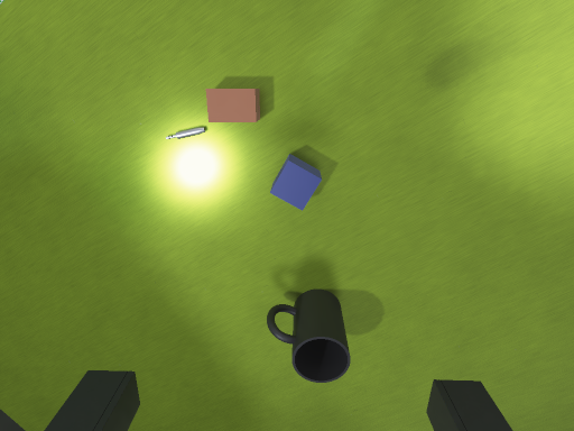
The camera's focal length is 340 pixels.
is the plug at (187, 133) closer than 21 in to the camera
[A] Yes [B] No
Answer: [A] Yes
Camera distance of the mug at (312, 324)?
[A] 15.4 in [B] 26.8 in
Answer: [A] 15.4 in
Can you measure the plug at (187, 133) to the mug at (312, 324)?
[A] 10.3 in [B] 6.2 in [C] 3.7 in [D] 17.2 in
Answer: [A] 10.3 in
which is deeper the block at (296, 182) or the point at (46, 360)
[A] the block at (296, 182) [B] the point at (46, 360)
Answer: [B] the point at (46, 360)
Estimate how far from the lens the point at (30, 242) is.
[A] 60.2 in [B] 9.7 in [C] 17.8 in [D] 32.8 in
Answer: [C] 17.8 in
